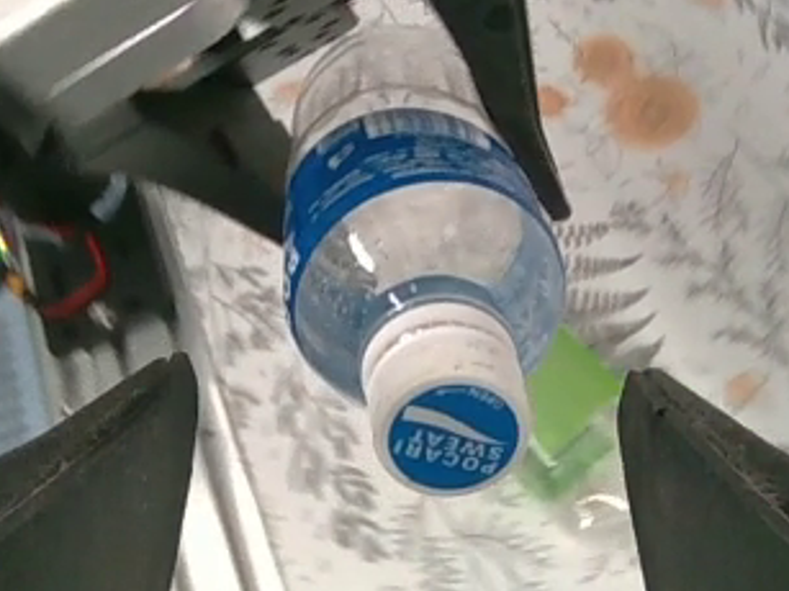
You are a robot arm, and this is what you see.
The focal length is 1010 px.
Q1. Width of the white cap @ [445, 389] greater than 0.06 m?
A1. no

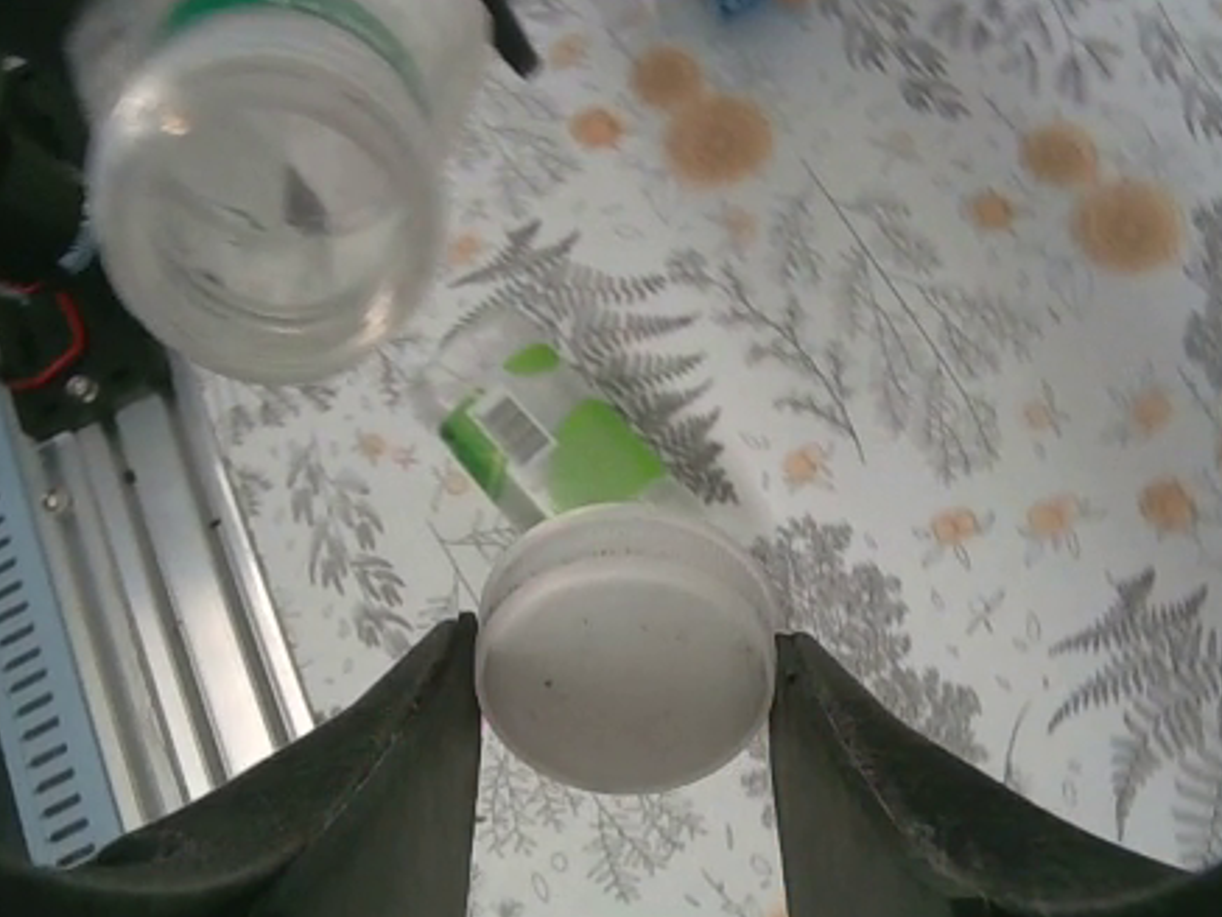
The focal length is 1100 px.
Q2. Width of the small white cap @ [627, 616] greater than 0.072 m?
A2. no

